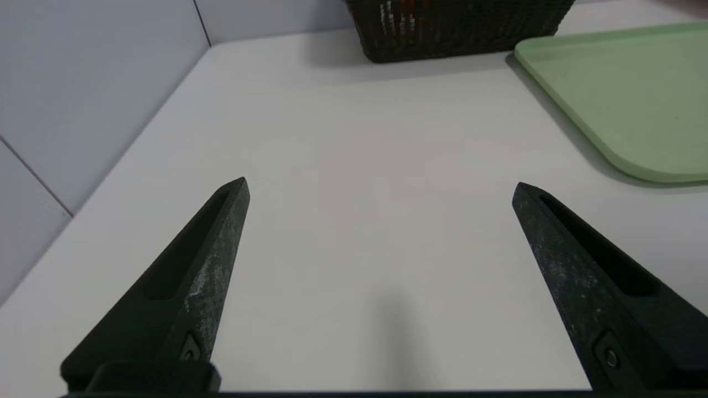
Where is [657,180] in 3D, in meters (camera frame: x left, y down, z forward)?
(-0.210, -0.014, 0.243)

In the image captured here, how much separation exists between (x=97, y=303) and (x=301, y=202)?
0.147 meters

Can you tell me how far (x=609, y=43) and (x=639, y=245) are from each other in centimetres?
32.9

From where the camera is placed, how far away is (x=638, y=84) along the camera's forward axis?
345mm

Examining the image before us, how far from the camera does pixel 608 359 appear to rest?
0.077m

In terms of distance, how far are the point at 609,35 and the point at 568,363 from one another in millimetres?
432

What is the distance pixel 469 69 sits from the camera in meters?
0.414

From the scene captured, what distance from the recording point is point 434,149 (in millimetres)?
305

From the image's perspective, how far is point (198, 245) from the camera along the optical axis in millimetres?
89

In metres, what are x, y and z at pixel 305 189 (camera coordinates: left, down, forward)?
(0.038, -0.009, 0.284)

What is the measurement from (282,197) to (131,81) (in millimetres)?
259

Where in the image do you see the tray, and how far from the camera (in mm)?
[624,93], 335 mm

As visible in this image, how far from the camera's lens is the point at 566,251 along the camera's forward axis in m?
0.092

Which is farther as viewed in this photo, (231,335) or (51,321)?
(51,321)

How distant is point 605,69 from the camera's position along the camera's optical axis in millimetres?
375

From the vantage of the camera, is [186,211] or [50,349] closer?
[50,349]

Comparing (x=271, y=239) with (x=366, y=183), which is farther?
(x=366, y=183)

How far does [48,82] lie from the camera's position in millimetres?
293
